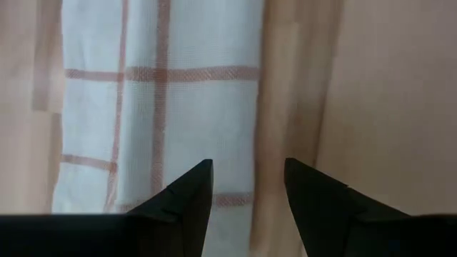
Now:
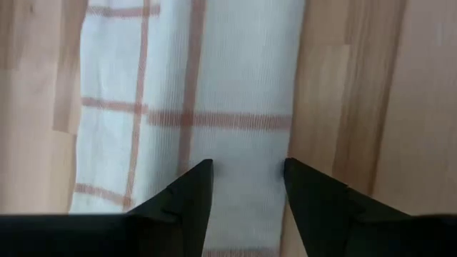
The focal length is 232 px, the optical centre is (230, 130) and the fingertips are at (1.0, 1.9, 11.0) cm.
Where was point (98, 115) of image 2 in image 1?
[83, 86]
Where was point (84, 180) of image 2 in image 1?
[71, 150]
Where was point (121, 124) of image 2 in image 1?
[105, 93]
